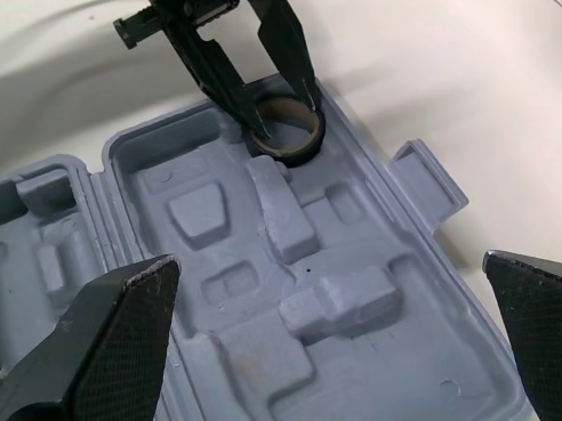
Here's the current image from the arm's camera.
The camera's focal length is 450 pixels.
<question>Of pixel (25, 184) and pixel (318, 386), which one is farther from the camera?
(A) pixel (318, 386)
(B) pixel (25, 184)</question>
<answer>(B) pixel (25, 184)</answer>
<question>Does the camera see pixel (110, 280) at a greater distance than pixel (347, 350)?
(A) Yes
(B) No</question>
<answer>(B) No</answer>
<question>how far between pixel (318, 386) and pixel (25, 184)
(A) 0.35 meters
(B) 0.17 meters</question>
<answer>(B) 0.17 meters</answer>
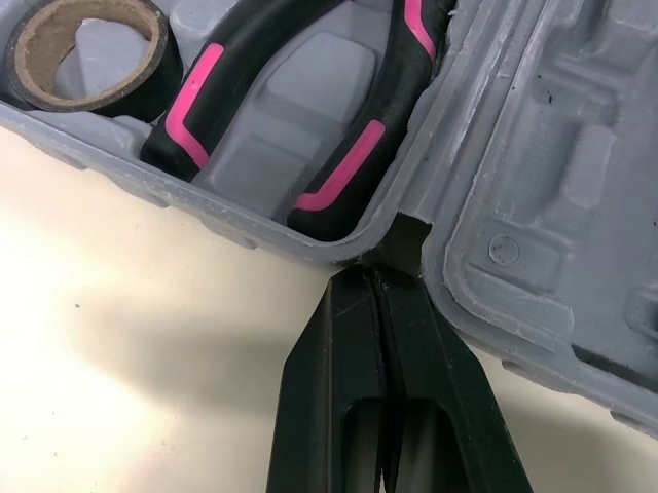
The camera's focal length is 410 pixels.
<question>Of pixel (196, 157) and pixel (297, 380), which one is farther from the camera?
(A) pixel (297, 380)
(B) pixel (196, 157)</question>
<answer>(B) pixel (196, 157)</answer>
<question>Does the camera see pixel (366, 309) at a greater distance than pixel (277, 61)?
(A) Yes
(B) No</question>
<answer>(B) No</answer>
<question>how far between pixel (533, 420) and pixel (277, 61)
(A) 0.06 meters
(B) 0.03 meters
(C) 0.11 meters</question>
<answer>(C) 0.11 meters</answer>
